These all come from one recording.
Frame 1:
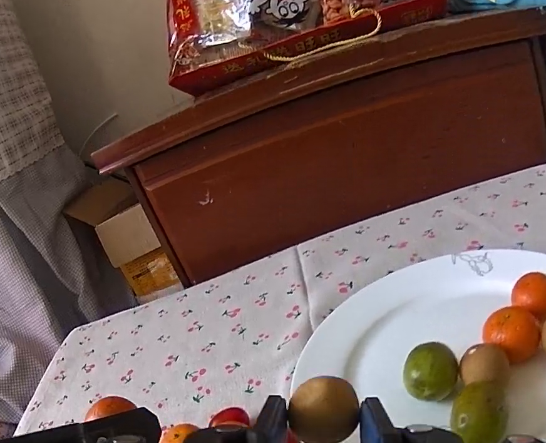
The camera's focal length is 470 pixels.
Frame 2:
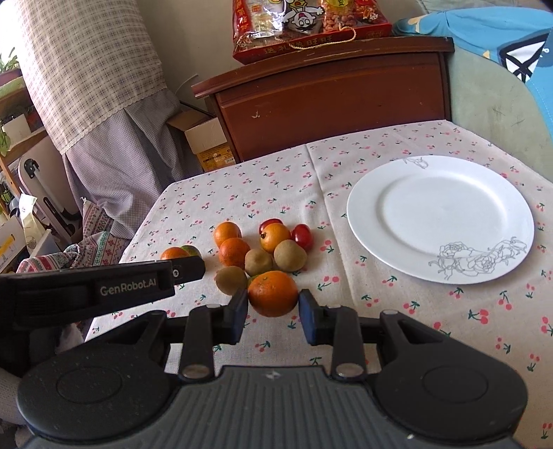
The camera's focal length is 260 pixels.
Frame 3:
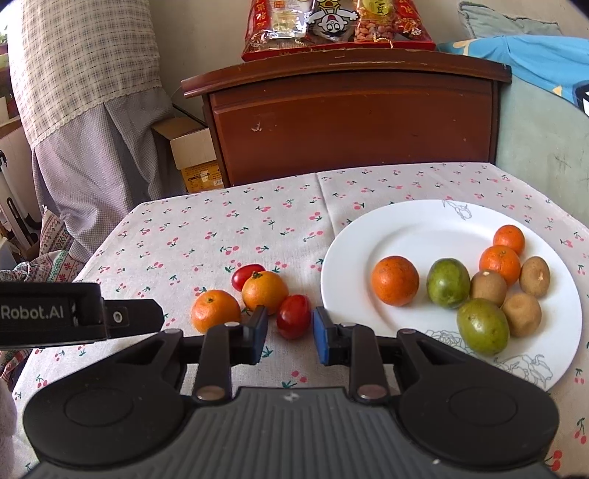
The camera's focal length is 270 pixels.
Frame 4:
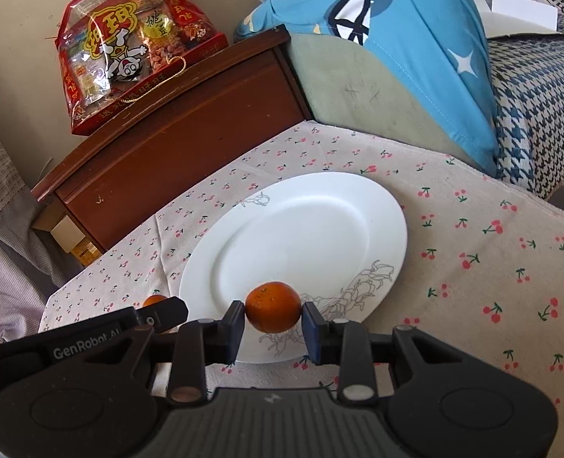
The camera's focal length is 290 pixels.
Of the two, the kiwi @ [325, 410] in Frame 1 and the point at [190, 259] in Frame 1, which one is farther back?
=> The point at [190, 259] in Frame 1.
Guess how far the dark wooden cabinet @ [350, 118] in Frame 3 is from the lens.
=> 13.3 inches.
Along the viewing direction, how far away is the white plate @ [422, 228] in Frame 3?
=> 8.7 inches.
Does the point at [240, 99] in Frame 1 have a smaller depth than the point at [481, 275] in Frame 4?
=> Nope.
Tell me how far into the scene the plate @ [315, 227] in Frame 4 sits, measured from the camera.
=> 10.1 inches.
